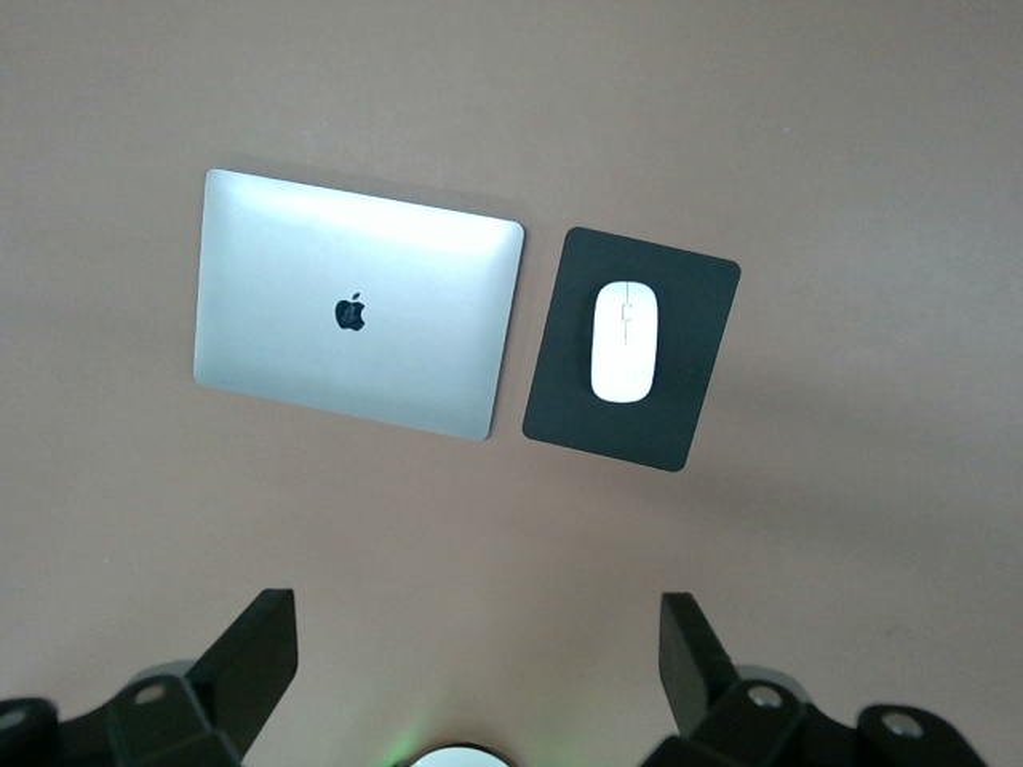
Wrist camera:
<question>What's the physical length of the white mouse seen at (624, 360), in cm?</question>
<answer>around 11.0 cm</answer>
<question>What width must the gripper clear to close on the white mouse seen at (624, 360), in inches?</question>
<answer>around 2.2 in</answer>
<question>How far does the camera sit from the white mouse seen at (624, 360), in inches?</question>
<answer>around 22.2 in</answer>
